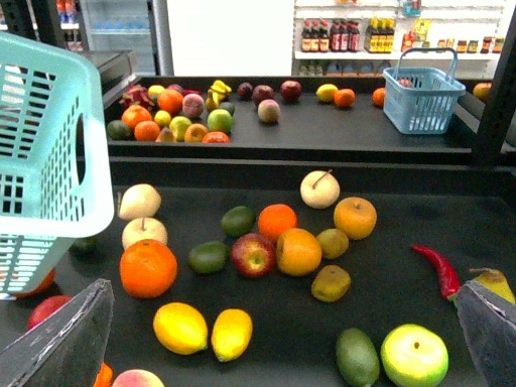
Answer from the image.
Where in the image can you see an orange?
=> 149,268
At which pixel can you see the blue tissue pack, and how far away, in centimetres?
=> I can't tell, because I don't see any blue tissue pack.
Give a pixel on a chilli, and its distance along the optical axis in centimetres.
=> 446,274, 71.9 centimeters
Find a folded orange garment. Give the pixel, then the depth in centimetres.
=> This photo doesn't show any folded orange garment.
Point to a lemon.
=> 231,335
